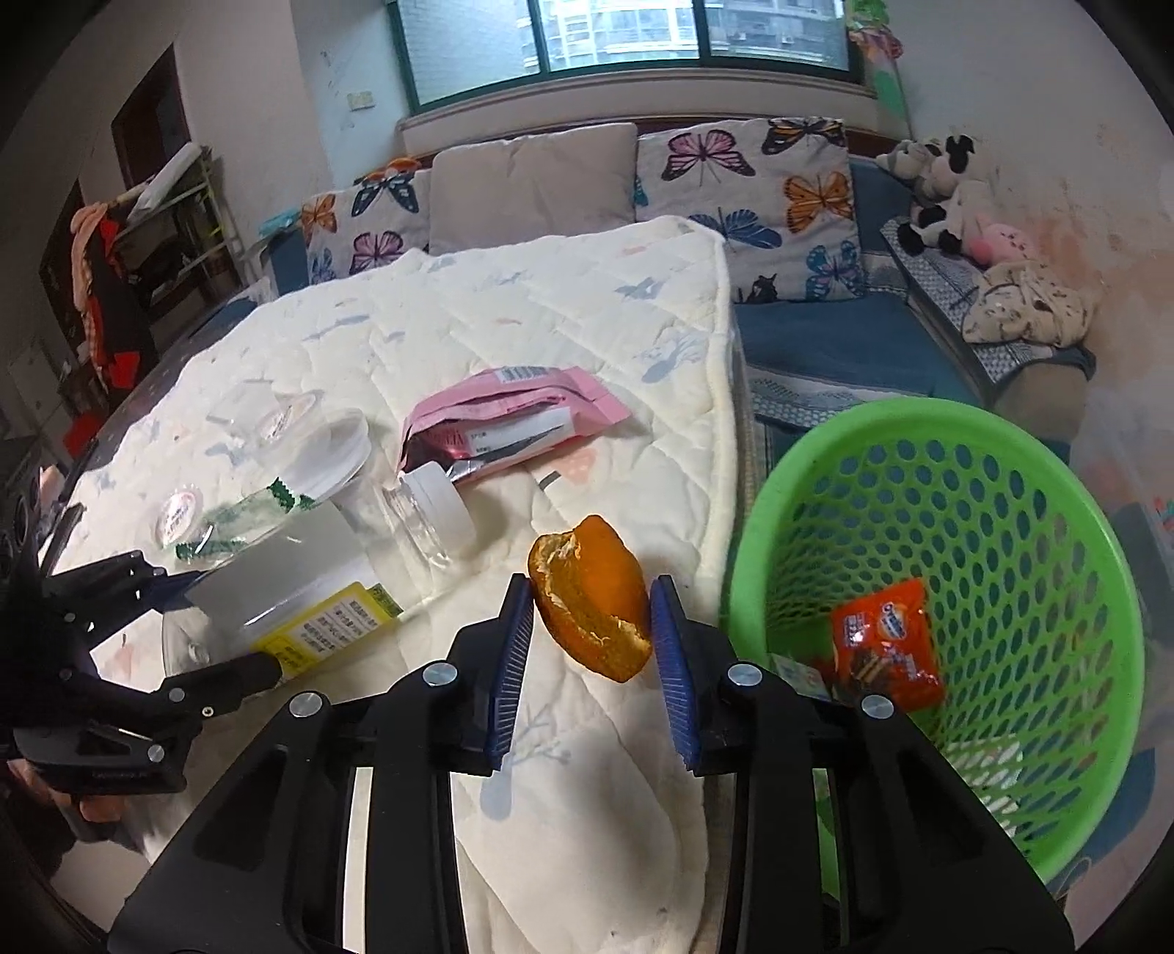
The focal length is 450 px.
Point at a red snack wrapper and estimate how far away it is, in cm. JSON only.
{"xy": [888, 646], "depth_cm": 27.5}
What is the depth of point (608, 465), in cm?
22.1
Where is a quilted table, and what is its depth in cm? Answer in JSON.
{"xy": [470, 346], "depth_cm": 33.4}
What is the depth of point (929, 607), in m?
0.283
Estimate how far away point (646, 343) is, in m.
0.297
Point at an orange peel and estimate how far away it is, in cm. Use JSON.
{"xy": [593, 610], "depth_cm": 12.2}
